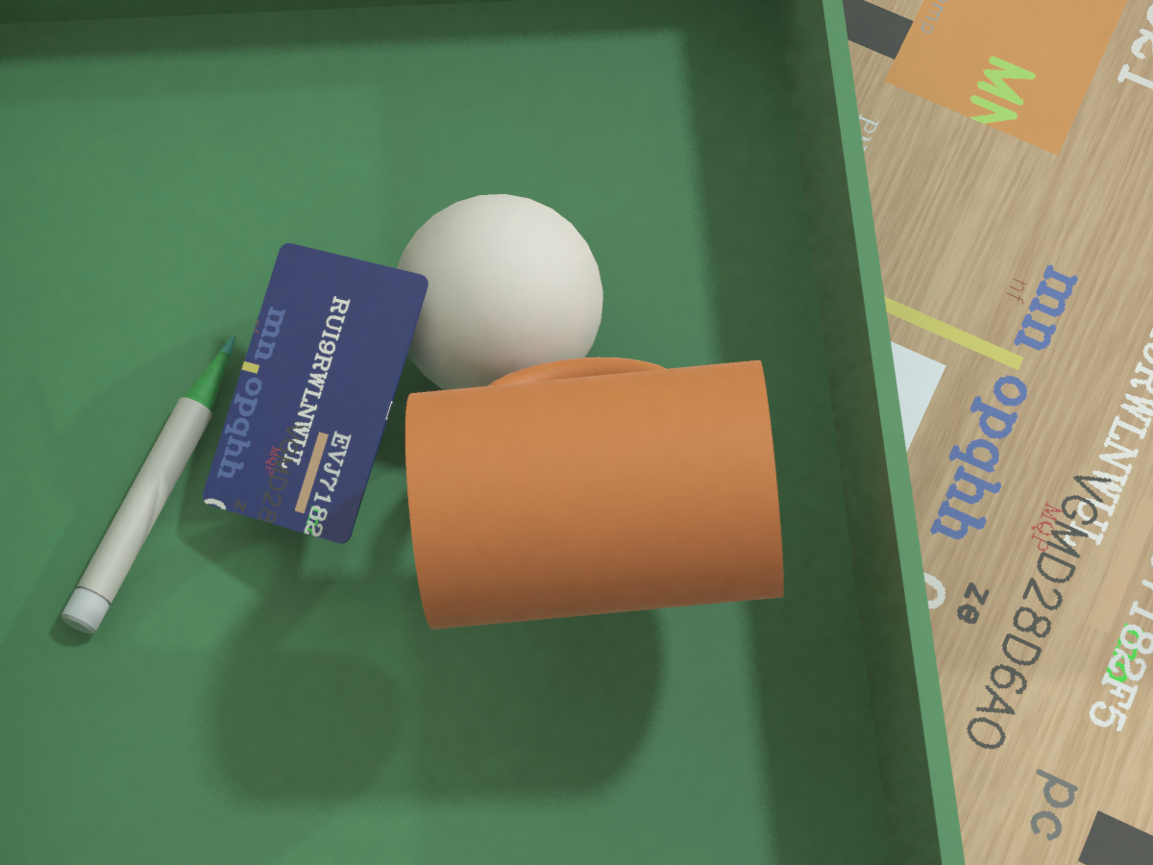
Checking: how far is the mug at pixel (593, 491) from my camera right now?
A) 0.648 metres
B) 1.765 metres
C) 1.069 metres
-> A
Q: distance between the mug at pixel (593, 491) and the ball at pixel (501, 290)?
A) 0.102 metres
B) 0.064 metres
-> A
From this vantage point, how far off is the surface at (405, 541)?
A) 0.403 metres
B) 0.762 metres
C) 1.443 metres
D) 2.733 metres
-> B
Need depth of the ball at pixel (501, 290) from the camera.
A) 0.726 metres
B) 2.921 metres
C) 1.456 metres
D) 5.857 metres
-> A
Please determine how far apart the card at pixel (315, 391) and the marker at pixel (145, 500) are.
A) 0.130 metres
B) 0.509 metres
C) 0.065 metres
D) 0.257 metres
-> C
Now find how far the surface at (653, 736) is from the surface at (248, 701).
A) 0.203 metres
B) 0.327 metres
C) 0.528 metres
D) 0.126 metres
-> D
